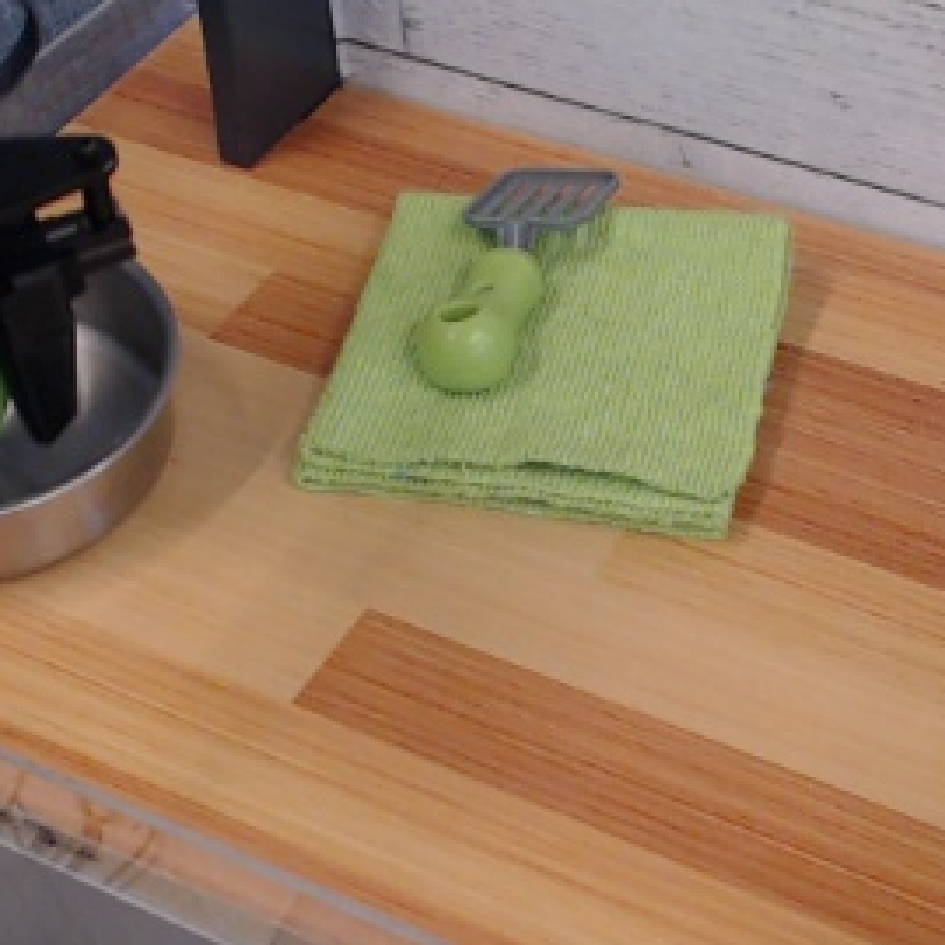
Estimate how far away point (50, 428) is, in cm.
47.9
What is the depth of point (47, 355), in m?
0.461
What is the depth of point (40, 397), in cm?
47.0
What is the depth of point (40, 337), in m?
0.456
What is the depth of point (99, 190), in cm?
45.3
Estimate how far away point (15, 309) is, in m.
0.448
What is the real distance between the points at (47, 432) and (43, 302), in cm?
4.0
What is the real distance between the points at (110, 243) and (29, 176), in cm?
2.5
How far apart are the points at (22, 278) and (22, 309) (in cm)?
0.7
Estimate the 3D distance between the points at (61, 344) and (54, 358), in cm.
0.4
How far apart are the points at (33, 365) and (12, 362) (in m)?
0.017
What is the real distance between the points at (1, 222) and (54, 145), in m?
0.023
